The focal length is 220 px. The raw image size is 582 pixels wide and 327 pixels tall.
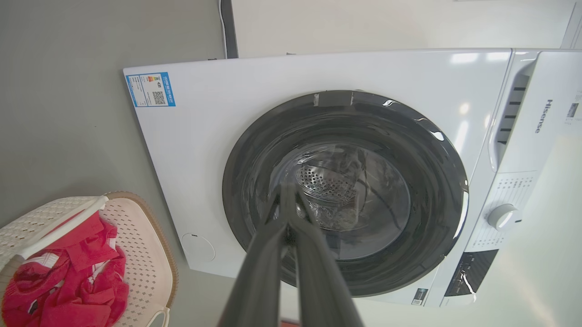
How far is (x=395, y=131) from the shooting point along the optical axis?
0.38 meters

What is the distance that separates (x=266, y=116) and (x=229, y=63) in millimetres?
114

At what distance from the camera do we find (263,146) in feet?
1.43

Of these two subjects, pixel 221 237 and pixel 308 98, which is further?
pixel 221 237

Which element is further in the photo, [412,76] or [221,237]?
[221,237]

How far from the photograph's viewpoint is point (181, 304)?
683 millimetres

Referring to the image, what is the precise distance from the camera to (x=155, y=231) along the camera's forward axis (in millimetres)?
415

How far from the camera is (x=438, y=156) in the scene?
38.6 centimetres

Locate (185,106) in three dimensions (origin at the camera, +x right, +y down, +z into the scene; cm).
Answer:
(-20.9, -13.4, 44.1)

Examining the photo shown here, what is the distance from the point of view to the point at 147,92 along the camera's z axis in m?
0.44

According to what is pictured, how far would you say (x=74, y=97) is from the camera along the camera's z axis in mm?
385

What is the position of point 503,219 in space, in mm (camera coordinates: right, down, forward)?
(422, 90, 425)

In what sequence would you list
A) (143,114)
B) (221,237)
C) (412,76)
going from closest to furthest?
(412,76) < (143,114) < (221,237)

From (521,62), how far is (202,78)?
529mm

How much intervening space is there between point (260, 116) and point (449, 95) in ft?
1.06

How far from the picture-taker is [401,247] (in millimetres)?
477

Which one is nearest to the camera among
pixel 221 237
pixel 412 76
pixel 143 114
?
pixel 412 76

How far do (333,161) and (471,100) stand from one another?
25.8 cm

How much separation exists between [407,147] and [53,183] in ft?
2.01

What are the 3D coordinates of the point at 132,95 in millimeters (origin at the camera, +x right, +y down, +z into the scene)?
(-327, -163, 452)

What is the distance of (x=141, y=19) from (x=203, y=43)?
0.27 m

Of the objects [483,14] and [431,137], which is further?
[483,14]

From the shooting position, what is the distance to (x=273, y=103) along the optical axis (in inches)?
16.32
